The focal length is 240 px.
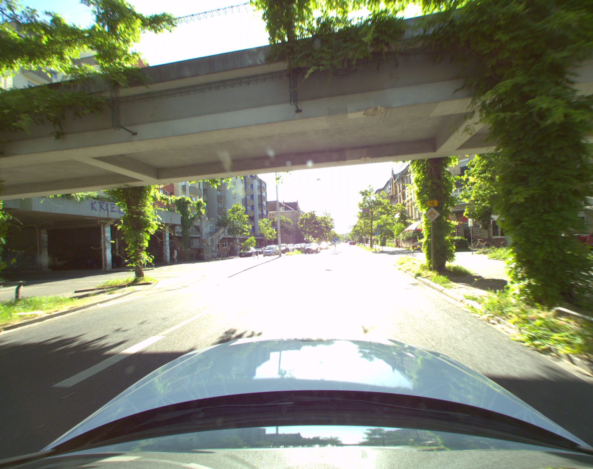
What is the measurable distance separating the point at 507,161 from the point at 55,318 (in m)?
11.0

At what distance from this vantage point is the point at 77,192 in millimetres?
12972

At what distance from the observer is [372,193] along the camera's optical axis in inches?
1461

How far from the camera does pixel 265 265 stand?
18130 millimetres

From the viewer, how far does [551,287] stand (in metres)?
4.18

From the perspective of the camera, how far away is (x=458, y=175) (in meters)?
9.71

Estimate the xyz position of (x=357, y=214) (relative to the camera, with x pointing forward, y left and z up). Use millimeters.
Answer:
(35021, -8922, 2876)

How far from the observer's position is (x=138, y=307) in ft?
22.7

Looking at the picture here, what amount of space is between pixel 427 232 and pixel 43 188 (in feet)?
60.0

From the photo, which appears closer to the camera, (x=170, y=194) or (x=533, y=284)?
(x=533, y=284)

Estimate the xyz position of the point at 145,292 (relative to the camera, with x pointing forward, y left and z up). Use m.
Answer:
(9.68, 5.81, -2.22)

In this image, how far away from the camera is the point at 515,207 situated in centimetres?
457

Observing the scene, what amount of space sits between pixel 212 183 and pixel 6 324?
7.79 m

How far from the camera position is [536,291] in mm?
4290

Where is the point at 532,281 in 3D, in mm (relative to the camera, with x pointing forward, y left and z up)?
(4333, -4420, -857)

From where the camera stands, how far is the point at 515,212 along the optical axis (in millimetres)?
4574

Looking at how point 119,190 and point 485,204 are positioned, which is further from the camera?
point 119,190

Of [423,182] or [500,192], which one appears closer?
[500,192]

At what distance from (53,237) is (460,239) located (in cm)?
5101

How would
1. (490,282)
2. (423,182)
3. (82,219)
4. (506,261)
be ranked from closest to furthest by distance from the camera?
(506,261), (490,282), (423,182), (82,219)

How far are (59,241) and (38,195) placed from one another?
29.1m

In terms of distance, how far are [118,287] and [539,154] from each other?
13275mm

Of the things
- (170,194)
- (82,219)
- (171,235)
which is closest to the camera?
(82,219)
